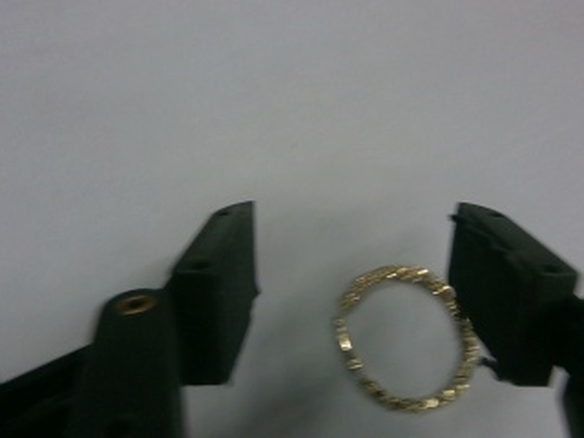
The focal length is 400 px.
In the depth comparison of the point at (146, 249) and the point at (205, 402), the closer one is the point at (205, 402).
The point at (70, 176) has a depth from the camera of 0.152 m.
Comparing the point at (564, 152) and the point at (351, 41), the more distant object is the point at (351, 41).
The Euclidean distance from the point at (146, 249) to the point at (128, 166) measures 0.038 m.
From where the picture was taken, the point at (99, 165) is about 0.155 m away.
